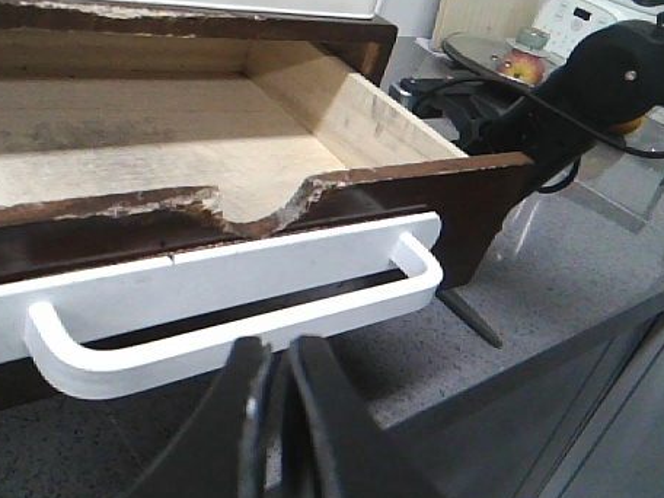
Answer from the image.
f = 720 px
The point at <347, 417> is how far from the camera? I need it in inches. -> 3.5 inches
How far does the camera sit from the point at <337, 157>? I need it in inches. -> 17.4 inches
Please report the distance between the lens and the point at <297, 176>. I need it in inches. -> 16.1 inches
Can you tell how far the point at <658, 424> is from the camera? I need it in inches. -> 36.1 inches
